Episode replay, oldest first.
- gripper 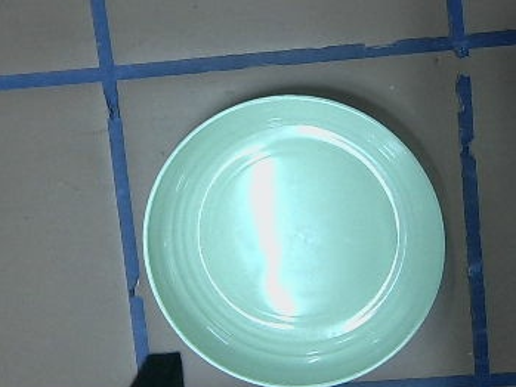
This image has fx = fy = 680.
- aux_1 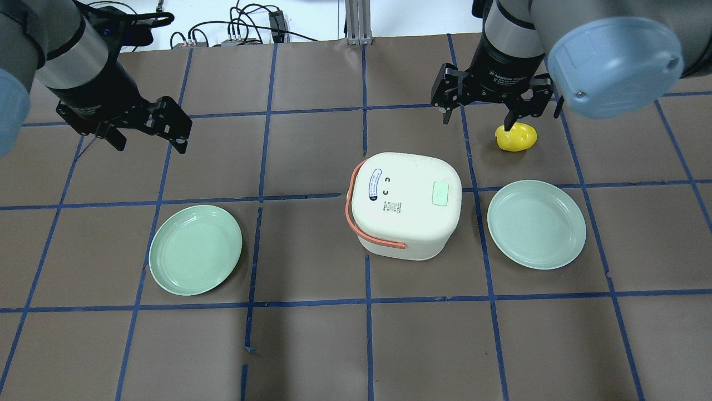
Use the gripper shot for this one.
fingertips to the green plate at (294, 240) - 12.8 inches
